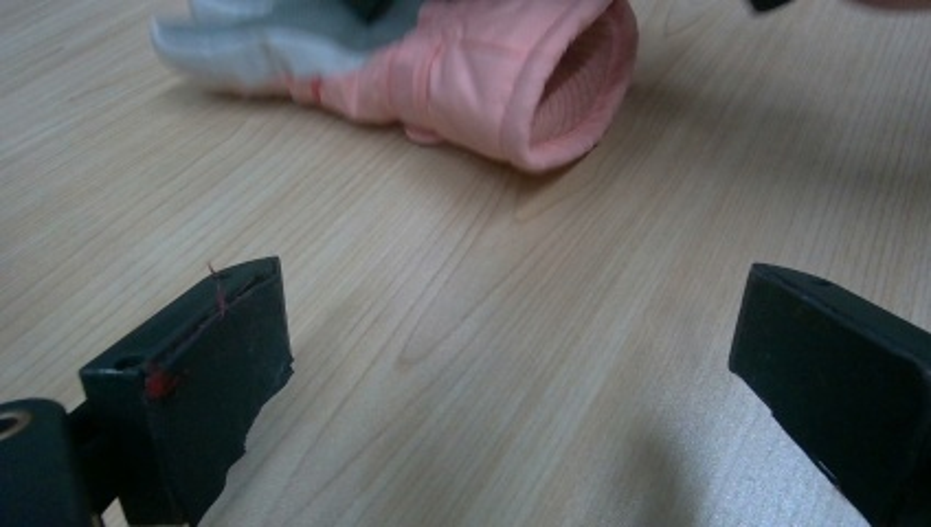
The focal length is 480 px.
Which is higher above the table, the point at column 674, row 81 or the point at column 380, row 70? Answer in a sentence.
Of the point at column 674, row 81 and the point at column 380, row 70, the point at column 380, row 70 is higher.
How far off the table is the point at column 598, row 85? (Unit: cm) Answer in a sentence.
Measured up from the table, the point at column 598, row 85 is at 1.8 cm.
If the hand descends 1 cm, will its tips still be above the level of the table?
yes
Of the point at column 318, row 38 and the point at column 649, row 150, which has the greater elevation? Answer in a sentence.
Of the point at column 318, row 38 and the point at column 649, row 150, the point at column 318, row 38 is higher.
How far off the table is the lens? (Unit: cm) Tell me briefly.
The camera is 11.8 cm above the table.
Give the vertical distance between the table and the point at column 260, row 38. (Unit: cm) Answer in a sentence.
The point at column 260, row 38 is 2.9 cm above the table.
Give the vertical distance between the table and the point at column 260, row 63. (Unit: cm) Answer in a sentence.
Relative to the table, the height of the point at column 260, row 63 is 2.0 cm.
